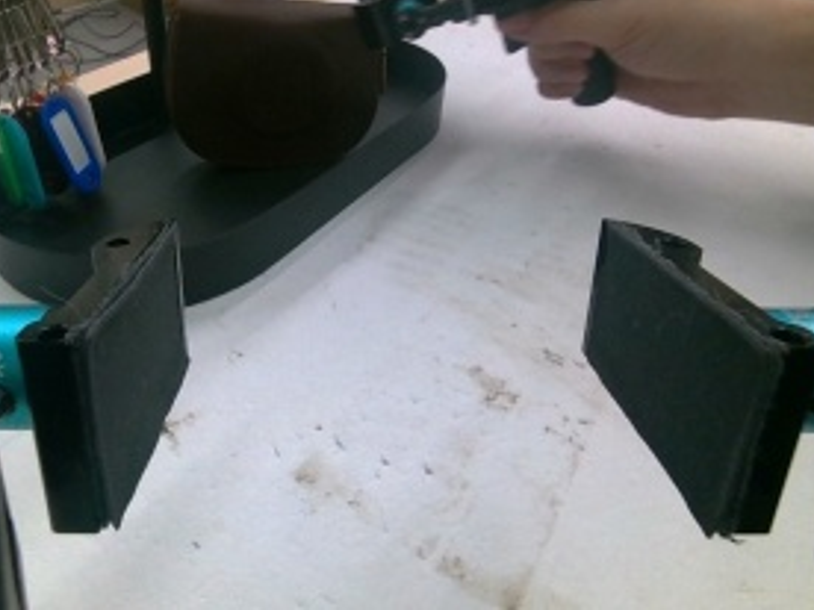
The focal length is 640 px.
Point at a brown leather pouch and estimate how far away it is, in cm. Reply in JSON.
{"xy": [275, 72], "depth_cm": 31.1}
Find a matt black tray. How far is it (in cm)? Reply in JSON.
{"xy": [181, 195], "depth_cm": 33.2}
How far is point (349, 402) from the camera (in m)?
0.229
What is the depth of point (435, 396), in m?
0.231
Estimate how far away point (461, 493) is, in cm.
20.0
